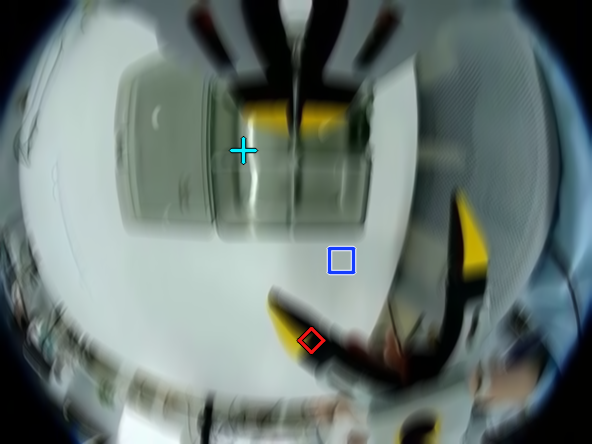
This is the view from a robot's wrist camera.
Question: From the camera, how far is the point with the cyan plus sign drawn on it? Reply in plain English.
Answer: It's roughly 16.4cm from the lens.

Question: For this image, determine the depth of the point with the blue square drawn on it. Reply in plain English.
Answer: 21.0cm, roughly.

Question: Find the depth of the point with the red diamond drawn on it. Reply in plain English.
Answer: Somewhere near 11.5cm.

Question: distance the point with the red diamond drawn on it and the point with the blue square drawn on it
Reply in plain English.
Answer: Approximately 11.0cm.

